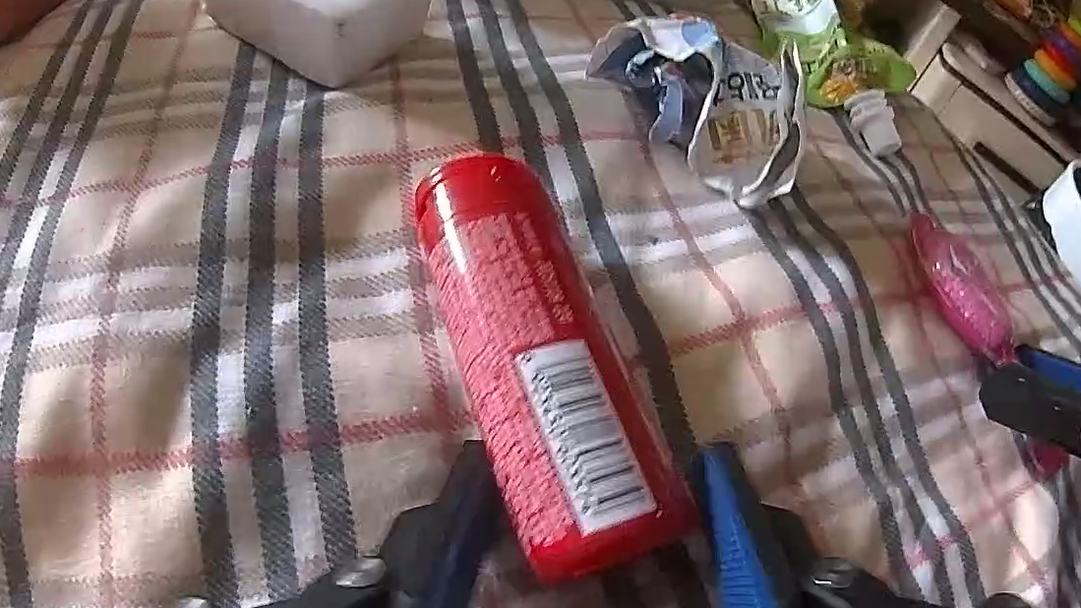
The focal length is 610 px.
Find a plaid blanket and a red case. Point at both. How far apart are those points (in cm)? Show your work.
Plaid blanket: at (126, 347), depth ≈ 10.4 cm
Red case: at (590, 485), depth ≈ 9.7 cm
Difference in the image plane ≈ 10.5 cm
Depth difference = 10.4 − 9.7 = 0.7 cm
Total distance = √(difference in the image plane² + depth difference²) = √(10.5² + 0.7²) = 10.5 cm
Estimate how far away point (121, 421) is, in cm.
9.6
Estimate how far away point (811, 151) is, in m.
0.222
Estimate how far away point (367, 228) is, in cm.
14.5
